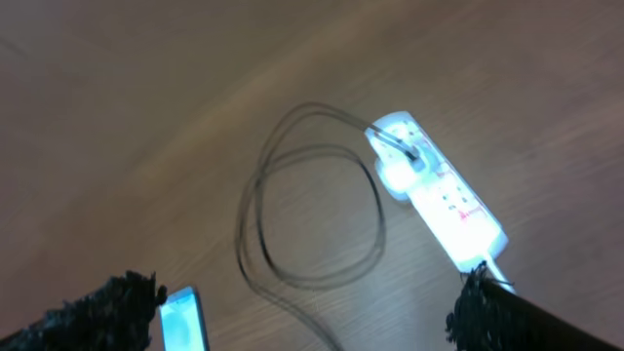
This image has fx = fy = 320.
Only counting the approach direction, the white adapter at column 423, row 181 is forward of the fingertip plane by 259mm.
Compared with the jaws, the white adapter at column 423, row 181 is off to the right.
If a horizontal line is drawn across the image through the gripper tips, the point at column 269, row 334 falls below it.
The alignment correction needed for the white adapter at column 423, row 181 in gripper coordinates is 131mm right and 89mm down.
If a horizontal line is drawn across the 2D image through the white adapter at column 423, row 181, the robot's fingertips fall below it.
